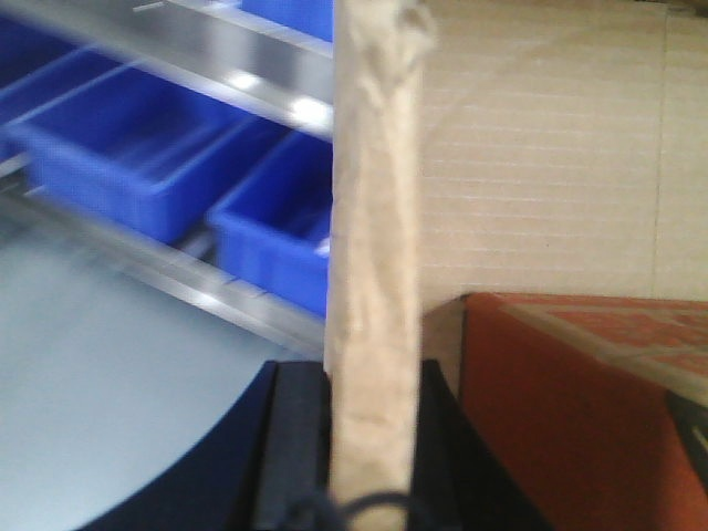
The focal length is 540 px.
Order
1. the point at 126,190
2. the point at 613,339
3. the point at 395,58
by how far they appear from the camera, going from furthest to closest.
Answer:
the point at 126,190
the point at 613,339
the point at 395,58

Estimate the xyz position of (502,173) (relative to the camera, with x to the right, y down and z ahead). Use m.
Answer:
(0.076, -0.033, 0.259)

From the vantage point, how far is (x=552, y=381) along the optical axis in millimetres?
171

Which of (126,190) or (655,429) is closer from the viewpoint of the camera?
(655,429)

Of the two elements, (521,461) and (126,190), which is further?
(126,190)

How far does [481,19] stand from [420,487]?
0.750 feet

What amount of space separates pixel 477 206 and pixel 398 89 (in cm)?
19.4

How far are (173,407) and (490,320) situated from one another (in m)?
0.941

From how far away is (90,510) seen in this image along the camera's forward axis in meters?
0.991

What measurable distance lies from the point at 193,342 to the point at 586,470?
38.35 inches

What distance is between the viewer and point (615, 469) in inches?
5.54

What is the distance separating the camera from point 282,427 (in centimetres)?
8.7

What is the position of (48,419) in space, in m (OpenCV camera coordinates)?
(-0.544, 0.330, 1.018)

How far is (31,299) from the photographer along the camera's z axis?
3.714 feet

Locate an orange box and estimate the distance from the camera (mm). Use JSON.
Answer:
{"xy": [574, 420], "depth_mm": 160}

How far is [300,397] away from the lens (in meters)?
0.093

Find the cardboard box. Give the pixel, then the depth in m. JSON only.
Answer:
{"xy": [532, 166], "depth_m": 0.260}

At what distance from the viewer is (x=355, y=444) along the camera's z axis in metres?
0.075

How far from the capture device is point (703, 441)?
117 millimetres
